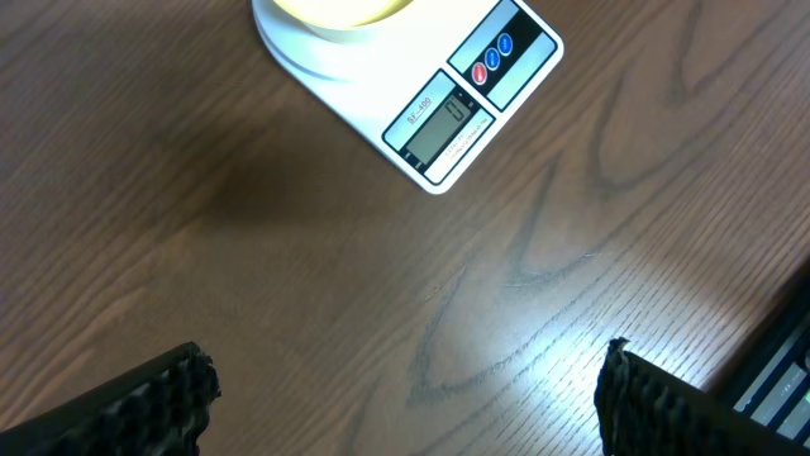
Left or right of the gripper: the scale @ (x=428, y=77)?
right
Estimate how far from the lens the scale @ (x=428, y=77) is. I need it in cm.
29.6
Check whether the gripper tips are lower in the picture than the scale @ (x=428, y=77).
yes
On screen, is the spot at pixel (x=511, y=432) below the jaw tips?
yes
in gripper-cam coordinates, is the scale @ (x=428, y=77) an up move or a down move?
up
